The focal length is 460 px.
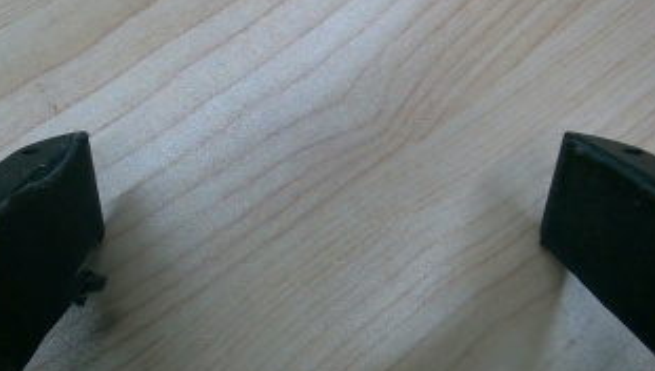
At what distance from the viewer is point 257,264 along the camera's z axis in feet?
0.30

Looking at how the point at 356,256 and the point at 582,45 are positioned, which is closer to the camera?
the point at 356,256

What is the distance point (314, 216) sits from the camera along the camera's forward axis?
0.10m

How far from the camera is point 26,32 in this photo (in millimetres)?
105

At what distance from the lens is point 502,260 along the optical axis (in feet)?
0.32

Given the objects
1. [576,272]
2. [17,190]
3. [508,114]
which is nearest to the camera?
[17,190]

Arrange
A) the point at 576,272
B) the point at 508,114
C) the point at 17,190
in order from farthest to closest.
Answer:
1. the point at 508,114
2. the point at 576,272
3. the point at 17,190

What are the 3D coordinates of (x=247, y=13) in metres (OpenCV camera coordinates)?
(-0.020, -0.043, 0.112)

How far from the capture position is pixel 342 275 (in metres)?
0.09

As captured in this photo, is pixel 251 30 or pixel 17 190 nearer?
pixel 17 190

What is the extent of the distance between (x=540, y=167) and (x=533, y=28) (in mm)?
38

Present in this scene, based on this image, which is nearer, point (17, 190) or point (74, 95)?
point (17, 190)

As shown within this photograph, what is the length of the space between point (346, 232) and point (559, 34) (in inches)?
2.95

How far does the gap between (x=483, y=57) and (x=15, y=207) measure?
103 millimetres

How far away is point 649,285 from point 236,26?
96 mm

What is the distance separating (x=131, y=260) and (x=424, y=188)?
63mm

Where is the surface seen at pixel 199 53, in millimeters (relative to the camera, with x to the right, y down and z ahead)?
(-31, -32, 107)

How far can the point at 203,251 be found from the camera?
9.2cm

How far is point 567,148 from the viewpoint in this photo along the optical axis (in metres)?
0.08

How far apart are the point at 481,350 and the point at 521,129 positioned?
0.05 meters

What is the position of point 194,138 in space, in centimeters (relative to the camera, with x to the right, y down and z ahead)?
(-3.0, -1.1, 10.0)

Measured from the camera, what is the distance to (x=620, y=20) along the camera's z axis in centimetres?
12.0

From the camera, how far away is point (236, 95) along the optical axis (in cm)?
10.4
